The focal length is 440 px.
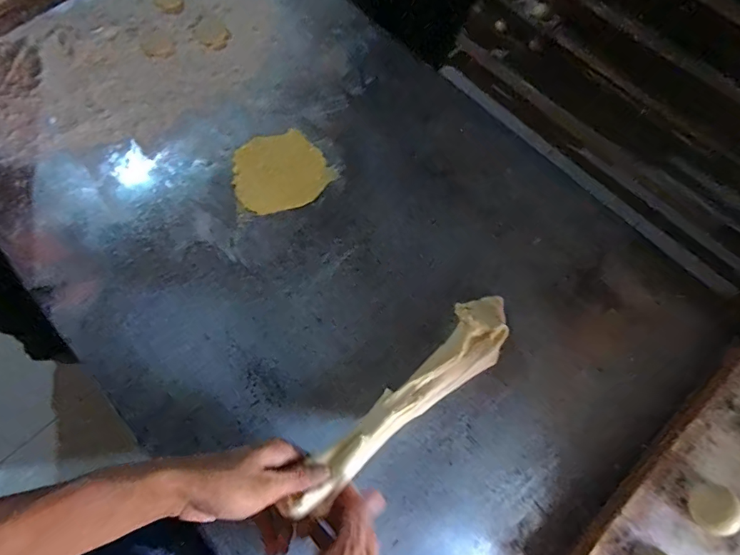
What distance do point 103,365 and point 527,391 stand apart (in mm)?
486

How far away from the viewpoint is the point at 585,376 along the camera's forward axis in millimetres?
542

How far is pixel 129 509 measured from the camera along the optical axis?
1.061ft

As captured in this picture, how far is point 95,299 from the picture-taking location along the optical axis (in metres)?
0.50

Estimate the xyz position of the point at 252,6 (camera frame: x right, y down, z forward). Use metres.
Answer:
(-0.199, -0.456, 0.723)

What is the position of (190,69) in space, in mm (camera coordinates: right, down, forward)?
(-270, -311, 636)

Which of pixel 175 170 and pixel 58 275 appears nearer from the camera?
pixel 58 275

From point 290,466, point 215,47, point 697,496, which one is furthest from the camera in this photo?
point 215,47

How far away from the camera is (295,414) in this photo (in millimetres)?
481

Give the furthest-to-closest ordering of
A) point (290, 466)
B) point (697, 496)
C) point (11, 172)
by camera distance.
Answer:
point (11, 172), point (697, 496), point (290, 466)

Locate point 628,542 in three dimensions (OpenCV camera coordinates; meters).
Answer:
(0.240, 0.249, 0.450)

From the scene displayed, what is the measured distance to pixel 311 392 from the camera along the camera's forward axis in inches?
19.46

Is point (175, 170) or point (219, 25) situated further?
point (219, 25)

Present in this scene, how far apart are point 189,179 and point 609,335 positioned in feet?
1.82

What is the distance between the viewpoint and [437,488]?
1.559 ft

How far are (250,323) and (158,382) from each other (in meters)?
0.12

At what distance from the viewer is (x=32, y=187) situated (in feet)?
1.80

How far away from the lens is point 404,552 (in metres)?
0.45

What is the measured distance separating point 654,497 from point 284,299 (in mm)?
428

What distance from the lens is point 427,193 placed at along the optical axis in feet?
1.98

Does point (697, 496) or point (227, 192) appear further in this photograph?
point (227, 192)

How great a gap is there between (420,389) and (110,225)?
428 millimetres

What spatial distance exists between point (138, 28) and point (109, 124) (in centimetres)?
19.2
